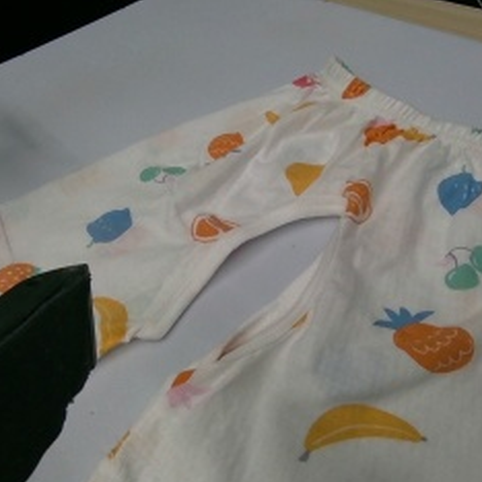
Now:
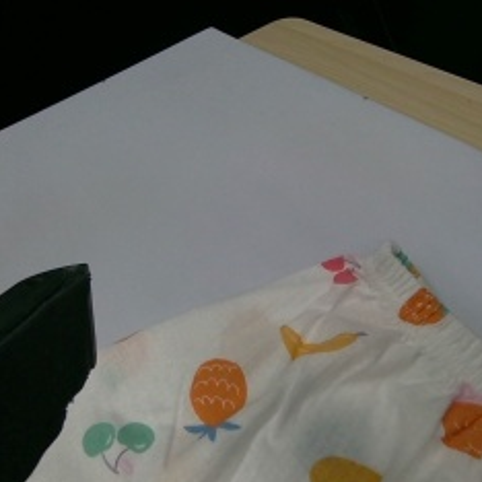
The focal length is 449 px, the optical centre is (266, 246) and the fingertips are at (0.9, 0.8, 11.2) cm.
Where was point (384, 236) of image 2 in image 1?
[331, 54]
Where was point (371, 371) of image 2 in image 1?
[323, 122]
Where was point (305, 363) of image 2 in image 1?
[281, 123]
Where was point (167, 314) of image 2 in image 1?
[189, 119]
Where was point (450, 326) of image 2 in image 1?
[372, 93]
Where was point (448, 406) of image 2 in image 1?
[367, 127]
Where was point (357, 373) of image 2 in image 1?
[314, 124]
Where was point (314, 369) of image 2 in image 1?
[286, 125]
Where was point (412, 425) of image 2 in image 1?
[347, 140]
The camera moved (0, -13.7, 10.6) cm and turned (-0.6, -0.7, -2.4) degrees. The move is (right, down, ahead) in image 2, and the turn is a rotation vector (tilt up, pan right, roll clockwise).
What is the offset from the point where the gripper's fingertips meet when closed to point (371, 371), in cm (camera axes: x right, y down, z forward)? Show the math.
Same point in image 1: (323, 122)
Lens distortion: small
With the camera's turn undone = (323, 122) rotated by (0.6, 0.7, 2.4) degrees = (334, 119)
Parallax in y = 119 - 371 = -252 px
Pixels from centre = 119 - 246 = -127 px
Depth = (focal length * move down - pixels from centre * move ahead) / parallax = (449 * (-13.7) - (-127) * 10.6) / (-252) = (-6151.3 - (-1346.2)) / (-252) = -4805.1 / (-252) = 19.1 cm
Right of the camera = (x - centre x) * depth / focal length = (371 - 266) * 19.1 / 449 = 4.5 cm
Down from the camera = (y - centre y) * depth / focal length = (371 - 246) * 19.1 / 449 = 5.3 cm
Offset = (right, down, depth) - fingertips = (4.5, 5.3, 19.1) - (0.9, 0.8, 11.2) = (3.6, 4.5, 7.9) cm
Would the fingertips close on that exact spot? no
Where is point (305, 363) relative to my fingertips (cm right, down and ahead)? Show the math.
Same point in image 1: (281, 123)
Lens distortion: small
With the camera's turn undone = (281, 123) rotated by (0.6, 0.7, 2.4) degrees = (292, 119)
Parallax in y = 119 - 363 = -244 px
Pixels from centre = 119 - 246 = -127 px
Depth = (focal length * move down - pixels from centre * move ahead) / parallax = (449 * (-13.7) - (-127) * 10.6) / (-244) = (-6151.3 - (-1346.2)) / (-244) = -4805.1 / (-244) = 19.7 cm
Right of the camera = (x - centre x) * depth / focal length = (305 - 266) * 19.7 / 449 = 1.7 cm
Down from the camera = (y - centre y) * depth / focal length = (363 - 246) * 19.7 / 449 = 5.1 cm
Offset = (right, down, depth) - fingertips = (1.7, 5.1, 19.7) - (0.9, 0.8, 11.2) = (0.8, 4.3, 8.5) cm
Would the fingertips close on that exact spot? no
